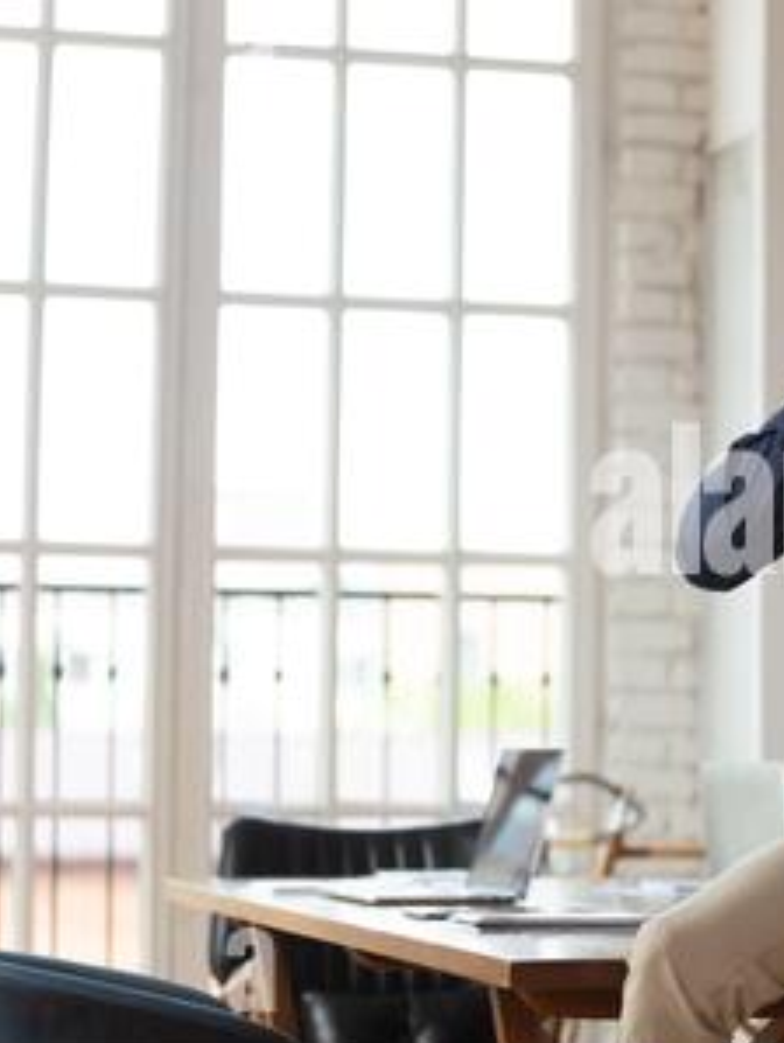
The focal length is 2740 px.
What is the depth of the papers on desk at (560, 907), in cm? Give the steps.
Endpoints: (449, 915), (685, 899)
Physical size ≈ 29.1 cm
Size in pixels = √((685 - 449)² + (915 - 899)²) = 237 px
Depth = focal length × physical size / size in pixels = 2740 × 29.1 / 237 = 336.4 cm
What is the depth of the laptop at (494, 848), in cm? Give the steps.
Endpoints: (359, 905), (563, 750)
Physical size ≈ 36.7 cm
Size in pixels = √((563 - 359)² + (905 - 750)²) = 256 px
Depth = focal length × physical size / size in pixels = 2740 × 36.7 / 256 = 392.8 cm
